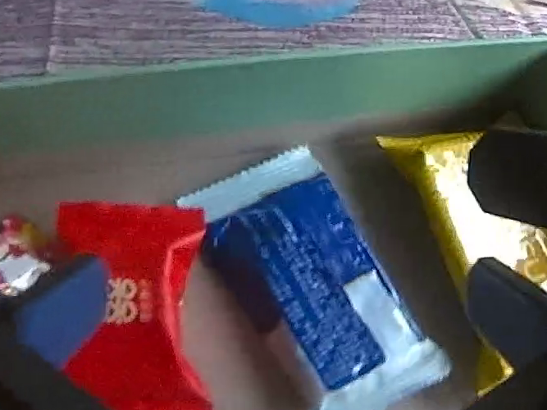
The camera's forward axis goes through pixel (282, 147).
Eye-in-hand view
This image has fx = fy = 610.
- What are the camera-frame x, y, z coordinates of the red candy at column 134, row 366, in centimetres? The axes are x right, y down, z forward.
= (-4.3, 7.2, 16.3)
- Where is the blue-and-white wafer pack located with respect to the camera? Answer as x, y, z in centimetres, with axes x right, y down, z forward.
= (0.0, 4.2, 19.6)
